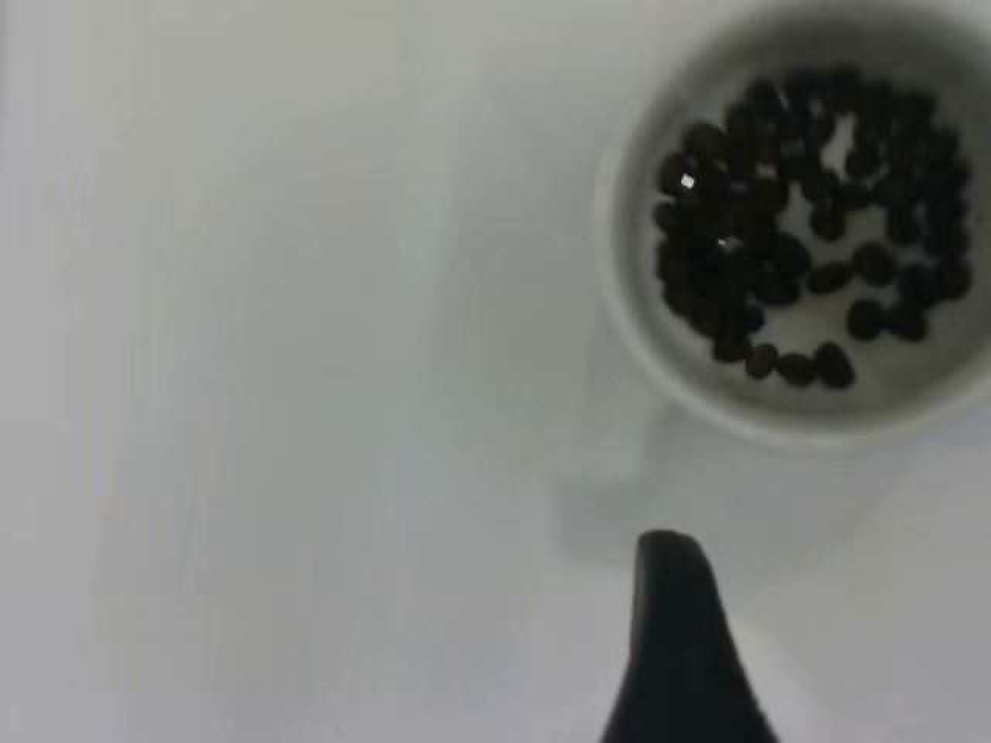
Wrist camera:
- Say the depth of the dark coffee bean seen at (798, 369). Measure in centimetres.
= 24.9
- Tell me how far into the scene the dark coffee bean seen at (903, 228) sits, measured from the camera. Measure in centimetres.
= 23.8
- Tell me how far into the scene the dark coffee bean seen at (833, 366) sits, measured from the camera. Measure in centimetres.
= 24.5
